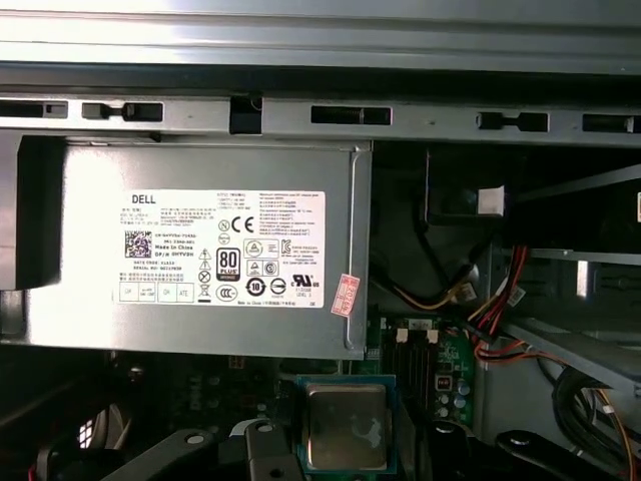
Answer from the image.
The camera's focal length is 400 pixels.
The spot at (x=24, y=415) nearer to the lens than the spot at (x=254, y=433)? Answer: No
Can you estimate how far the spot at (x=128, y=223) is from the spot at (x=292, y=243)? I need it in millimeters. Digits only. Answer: 62
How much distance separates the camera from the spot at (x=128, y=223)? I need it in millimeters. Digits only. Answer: 146
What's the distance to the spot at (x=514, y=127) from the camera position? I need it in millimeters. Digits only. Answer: 133
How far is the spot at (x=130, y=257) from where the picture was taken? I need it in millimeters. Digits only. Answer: 147
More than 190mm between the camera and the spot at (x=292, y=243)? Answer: No
